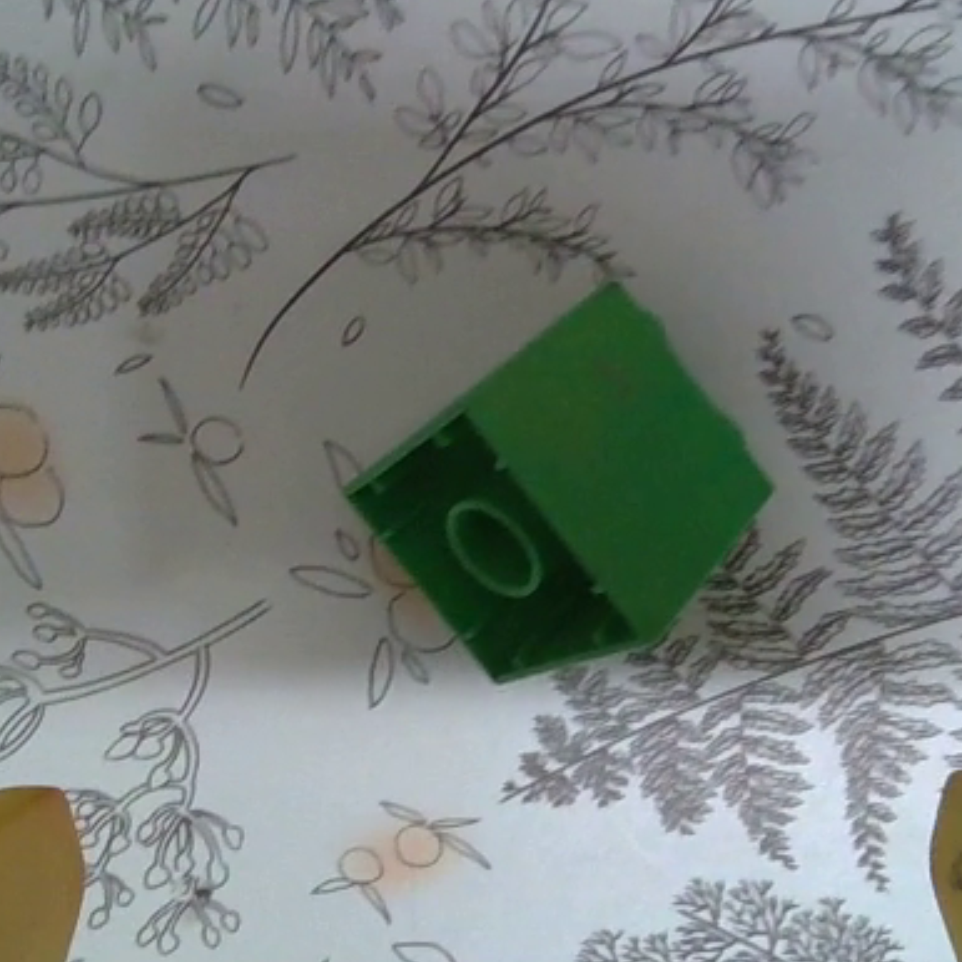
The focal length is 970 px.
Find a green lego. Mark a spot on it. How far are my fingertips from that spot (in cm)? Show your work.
Where the fingertips would meet: at (505, 827), depth ~ 9.4 cm
Green lego: at (569, 502), depth ~ 9.7 cm
Ahead = object depth - fingertip depth = 9.7 - 9.4 = 0.3 cm
Right of the fingertips ~ 0.6 cm
Down from the fingertips ~ -3.1 cm
Straight-line distance = sqrt(ahead**2 + right**2 + down**2) = sqrt(0.3**2 + 0.6**2 + (-3.1)**2) = 3.2 cm
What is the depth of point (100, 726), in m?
0.137
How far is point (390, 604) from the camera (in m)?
0.131
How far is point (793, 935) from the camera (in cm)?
13.2
